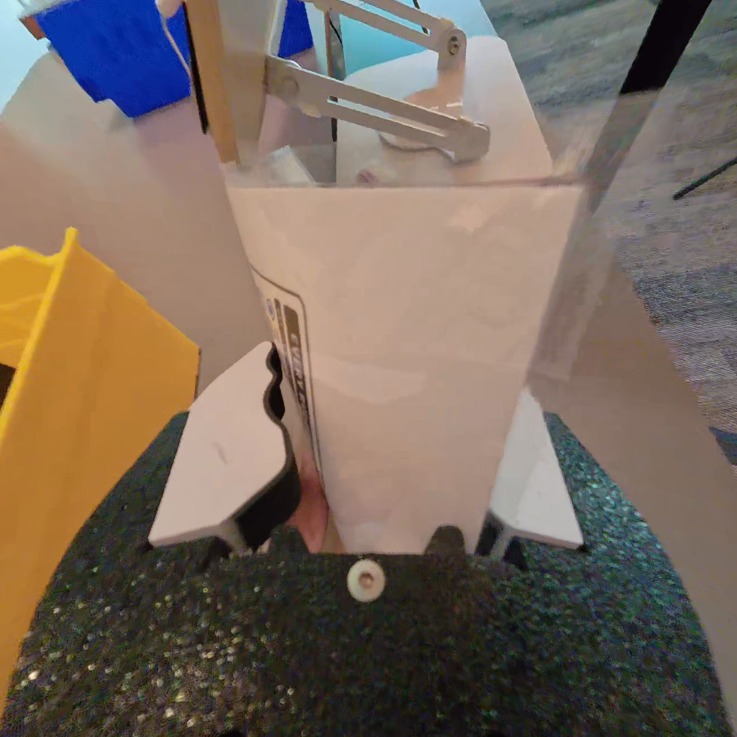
> Need the farther of the spot at (104, 353) and the spot at (321, 411) from the camera.
A) the spot at (104, 353) B) the spot at (321, 411)
A) the spot at (104, 353)
> distance from camera to the spot at (336, 188)?
A) 3 centimeters B) 5 centimeters
B) 5 centimeters
> Is the spot at (481, 489) or is the spot at (300, 20) the farther one from the camera?
A) the spot at (481, 489) B) the spot at (300, 20)
B) the spot at (300, 20)
